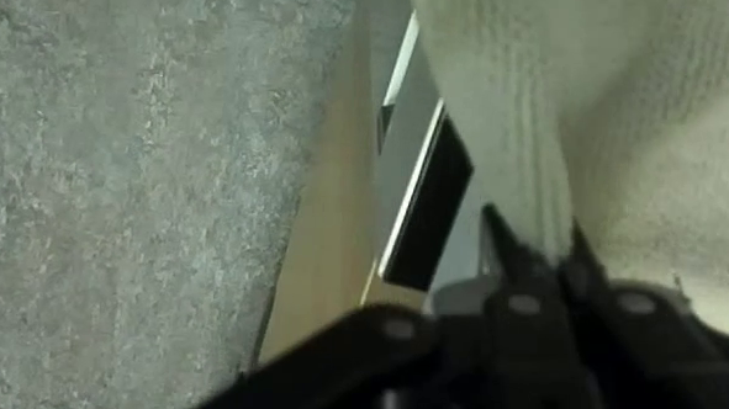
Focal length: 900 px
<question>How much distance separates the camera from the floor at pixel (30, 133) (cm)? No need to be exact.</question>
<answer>102 centimetres</answer>
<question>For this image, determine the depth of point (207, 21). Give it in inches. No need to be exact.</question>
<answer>38 inches</answer>
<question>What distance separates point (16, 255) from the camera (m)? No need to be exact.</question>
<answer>1.09 metres</answer>
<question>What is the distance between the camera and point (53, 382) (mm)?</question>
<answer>1169 millimetres</answer>
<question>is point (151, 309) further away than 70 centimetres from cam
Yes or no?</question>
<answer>Yes</answer>
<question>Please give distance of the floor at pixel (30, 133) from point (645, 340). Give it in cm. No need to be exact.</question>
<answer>100 centimetres</answer>
